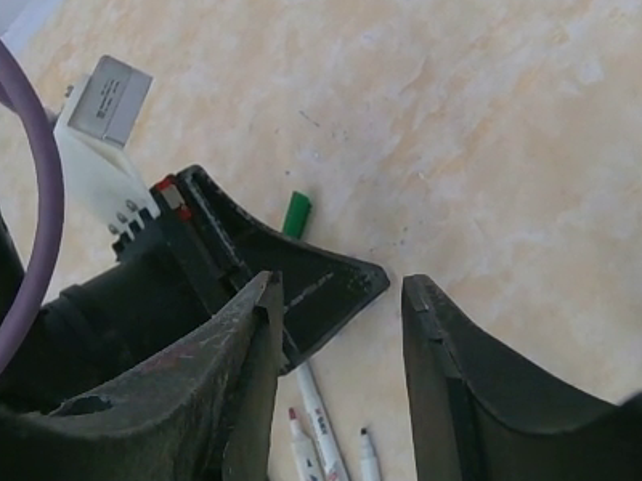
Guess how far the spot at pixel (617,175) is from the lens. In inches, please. 11.2 inches
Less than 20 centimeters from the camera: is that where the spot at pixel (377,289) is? No
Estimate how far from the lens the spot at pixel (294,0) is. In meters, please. 0.458 meters
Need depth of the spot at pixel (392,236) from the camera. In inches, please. 14.2 inches
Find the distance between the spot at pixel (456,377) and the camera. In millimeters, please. 88 millimeters
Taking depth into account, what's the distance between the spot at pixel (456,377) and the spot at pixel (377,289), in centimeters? 24.3 centimeters
